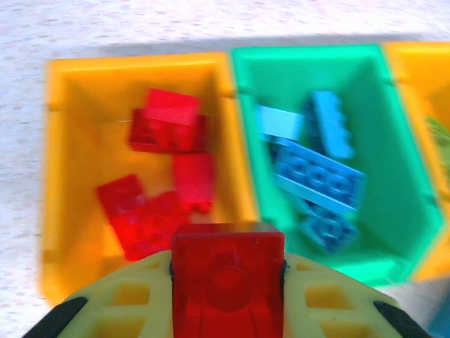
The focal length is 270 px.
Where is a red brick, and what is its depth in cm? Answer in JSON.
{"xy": [227, 271], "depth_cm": 6.9}
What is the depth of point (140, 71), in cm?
18.7
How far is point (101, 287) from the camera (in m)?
0.07
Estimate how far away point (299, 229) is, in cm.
23.5
